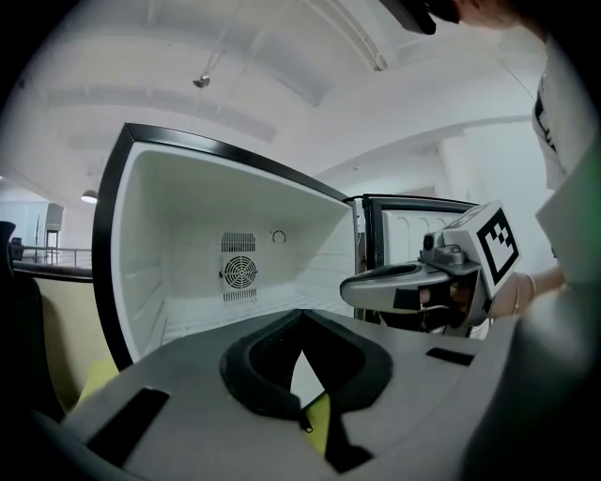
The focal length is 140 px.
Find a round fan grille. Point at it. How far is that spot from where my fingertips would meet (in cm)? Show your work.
Where the fingertips would meet: at (310, 304), depth ≈ 11.0 cm
Round fan grille: at (241, 273), depth ≈ 34.5 cm
Ahead = object depth − fingertip depth = 34.5 − 11.0 = 23.5 cm
Right of the fingertips ≈ -16.1 cm
Down from the fingertips ≈ 3.6 cm
Total distance = √(ahead² + right² + down²) = √(23.5² + (-16.1)² + 3.6²) = 28.7 cm
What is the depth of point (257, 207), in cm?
28.4
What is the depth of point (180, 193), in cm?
17.6
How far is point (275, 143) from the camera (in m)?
2.988
